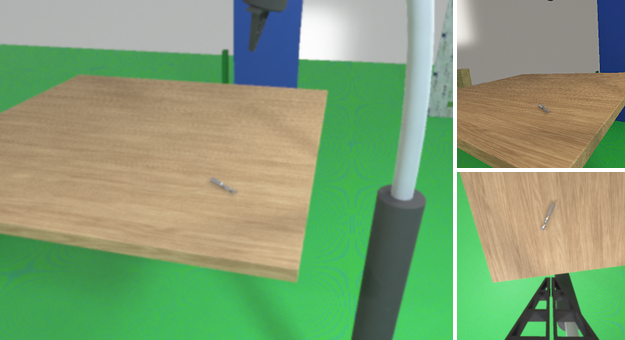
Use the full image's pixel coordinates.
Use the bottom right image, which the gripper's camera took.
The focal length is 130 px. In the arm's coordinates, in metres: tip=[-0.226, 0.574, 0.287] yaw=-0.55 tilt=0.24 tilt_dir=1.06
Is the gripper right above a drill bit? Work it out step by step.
Drill bit: pixel (549, 215)
Spot straight below the gripper: (551, 236)
Error right in the image ~ -0.005 m
Error up in the image ~ 0.062 m
Image right, in the arm's axes = (cos(yaw), sin(yaw)) = (cos(-0.55), sin(-0.55)) = (0.853, -0.523)
Image up, in the arm's axes = (-sin(yaw), cos(yaw)) = (0.523, 0.853)
Move = error right * image right + error up * image up = -0.005 * (0.853, -0.523) + 0.062 * (0.523, 0.853) = (0.028, 0.056) m
Target = tip + move = (-0.226, 0.574) + (0.028, 0.056) = (-0.198, 0.630) m
Distance to move = sqrt(0.028**2 + 0.056**2) = 0.063 m
Lined up (within 0.02 m)? 0.063 >= 0.02, so no
